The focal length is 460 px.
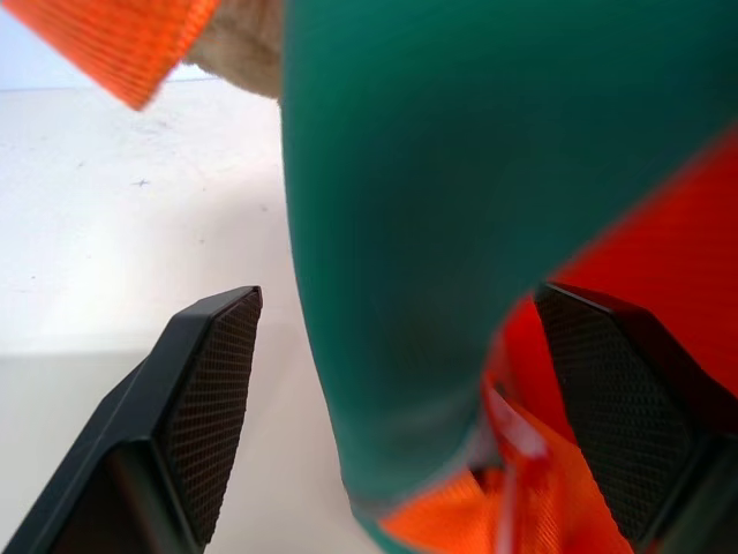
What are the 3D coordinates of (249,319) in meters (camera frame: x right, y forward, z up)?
(-0.023, 0.091, -0.009)

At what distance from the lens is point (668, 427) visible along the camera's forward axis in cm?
6.2

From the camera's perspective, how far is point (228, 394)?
0.267 ft

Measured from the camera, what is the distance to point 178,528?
63 millimetres

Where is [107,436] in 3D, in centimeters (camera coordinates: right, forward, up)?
(-3.3, 5.7, -2.1)

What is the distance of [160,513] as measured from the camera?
61 mm

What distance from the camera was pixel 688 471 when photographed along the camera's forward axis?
59 mm

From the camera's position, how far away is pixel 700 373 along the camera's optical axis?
0.06 meters

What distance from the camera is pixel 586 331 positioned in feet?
0.27

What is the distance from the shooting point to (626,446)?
7.1cm

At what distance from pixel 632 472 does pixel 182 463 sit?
2.66 inches

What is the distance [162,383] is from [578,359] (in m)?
0.07

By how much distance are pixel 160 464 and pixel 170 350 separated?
0.02 meters

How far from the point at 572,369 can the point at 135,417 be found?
75mm

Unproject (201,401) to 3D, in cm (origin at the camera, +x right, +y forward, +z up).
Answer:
(-2.5, 6.8, -1.9)

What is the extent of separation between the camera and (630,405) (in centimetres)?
7.0

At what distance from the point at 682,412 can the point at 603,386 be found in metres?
0.02

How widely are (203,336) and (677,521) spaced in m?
0.07
